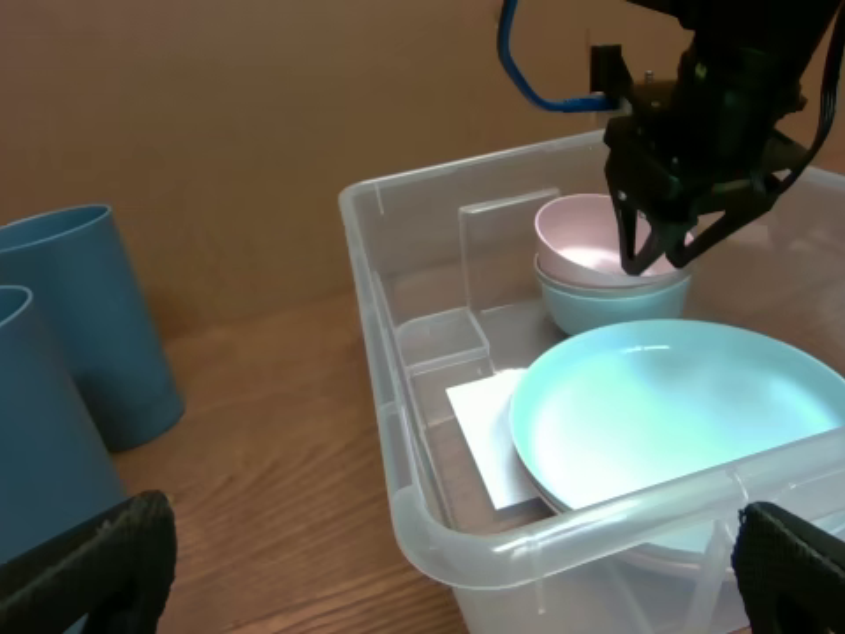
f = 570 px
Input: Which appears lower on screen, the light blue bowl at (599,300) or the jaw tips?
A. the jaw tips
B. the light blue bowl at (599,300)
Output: A
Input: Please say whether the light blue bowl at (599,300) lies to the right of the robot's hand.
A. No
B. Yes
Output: B
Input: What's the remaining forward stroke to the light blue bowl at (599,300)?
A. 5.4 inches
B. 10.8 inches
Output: B
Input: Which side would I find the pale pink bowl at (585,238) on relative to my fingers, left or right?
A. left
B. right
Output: B
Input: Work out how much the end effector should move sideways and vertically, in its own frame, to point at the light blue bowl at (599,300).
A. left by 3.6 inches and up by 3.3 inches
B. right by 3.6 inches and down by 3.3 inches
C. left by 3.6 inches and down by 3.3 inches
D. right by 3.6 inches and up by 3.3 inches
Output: B
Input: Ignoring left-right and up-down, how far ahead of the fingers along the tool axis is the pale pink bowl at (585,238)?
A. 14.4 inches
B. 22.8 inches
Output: A
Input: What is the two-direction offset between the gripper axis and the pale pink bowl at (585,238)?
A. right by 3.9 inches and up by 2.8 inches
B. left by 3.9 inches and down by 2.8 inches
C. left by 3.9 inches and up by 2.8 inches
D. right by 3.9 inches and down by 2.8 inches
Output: D
